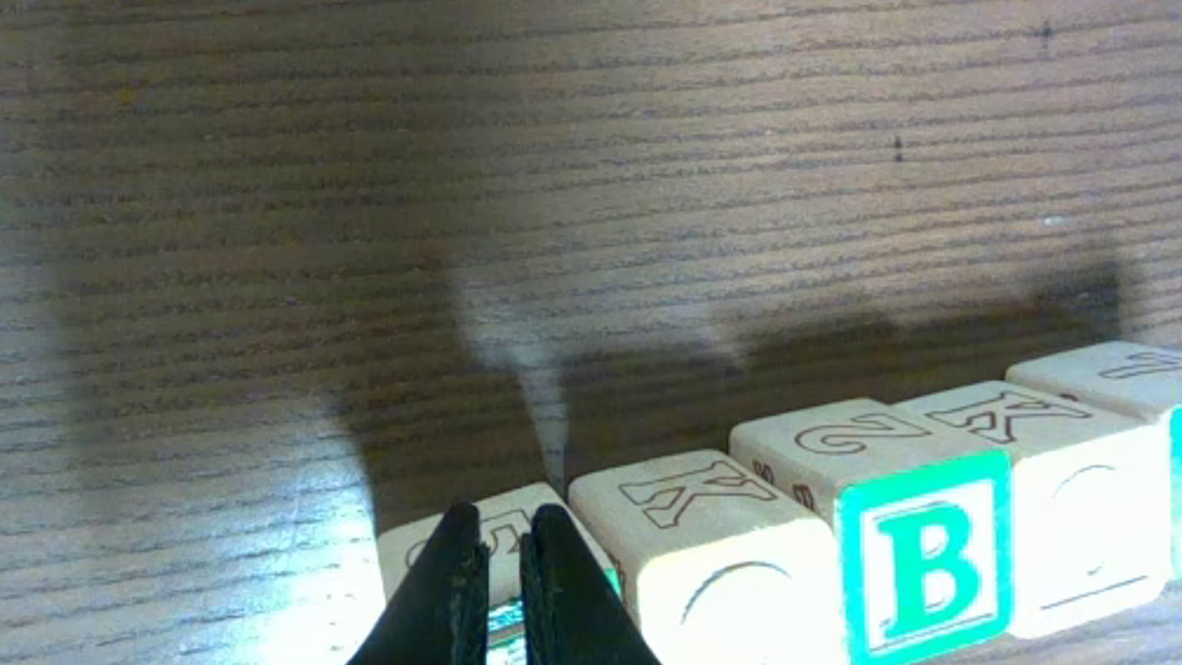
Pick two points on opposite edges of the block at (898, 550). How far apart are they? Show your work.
True size ≈ 4.2 cm
Endpoints: (853, 400), (930, 656)
Size in the image = √((930 − 853)² + (656 − 400)²) = 267 px
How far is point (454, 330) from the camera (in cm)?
12.2
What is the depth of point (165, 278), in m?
0.111
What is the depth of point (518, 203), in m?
0.122
